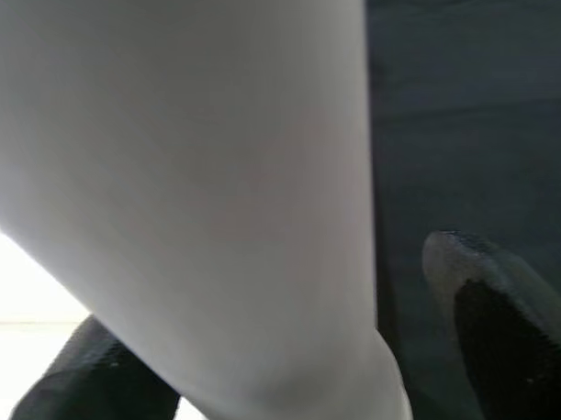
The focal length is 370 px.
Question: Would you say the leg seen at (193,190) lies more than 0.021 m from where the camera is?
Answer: Yes

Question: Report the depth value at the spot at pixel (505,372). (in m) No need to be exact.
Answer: 0.07

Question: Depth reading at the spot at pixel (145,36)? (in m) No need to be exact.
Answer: 0.04

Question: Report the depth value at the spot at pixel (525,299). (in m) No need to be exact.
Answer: 0.06

